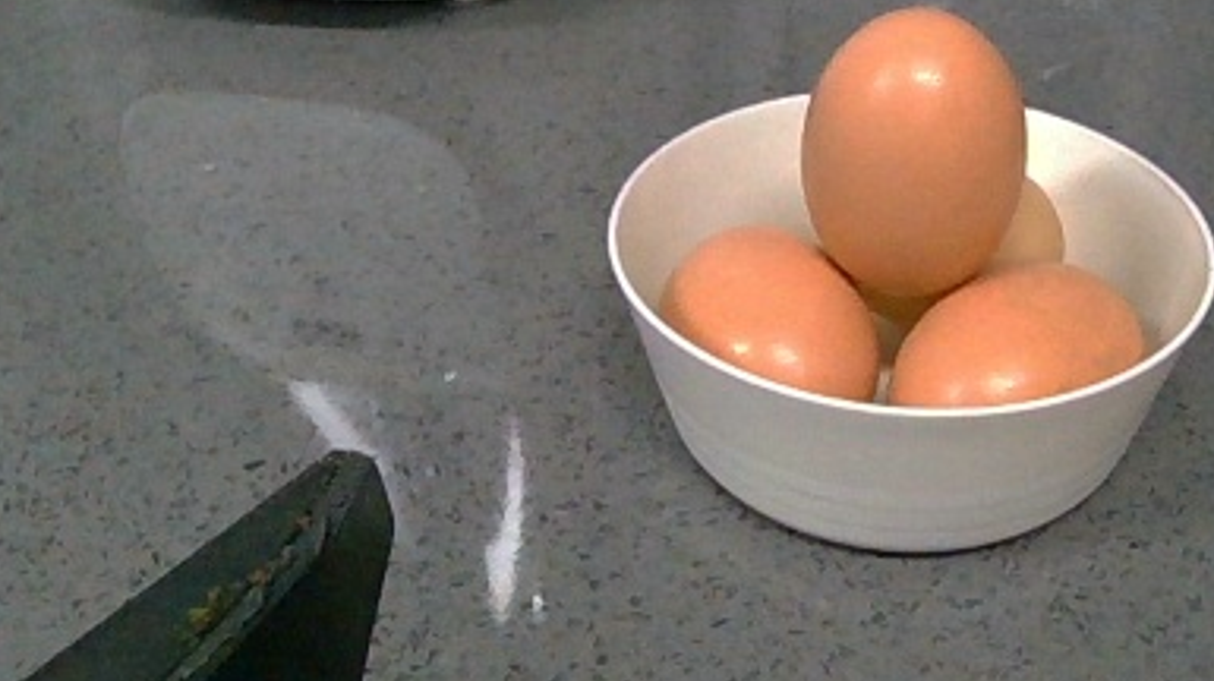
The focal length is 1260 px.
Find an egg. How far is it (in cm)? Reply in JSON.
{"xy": [916, 149], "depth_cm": 22.9}
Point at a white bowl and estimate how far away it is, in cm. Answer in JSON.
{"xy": [916, 461], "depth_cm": 21.4}
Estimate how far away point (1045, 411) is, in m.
0.208
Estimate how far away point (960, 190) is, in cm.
23.1
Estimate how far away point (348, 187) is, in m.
0.358
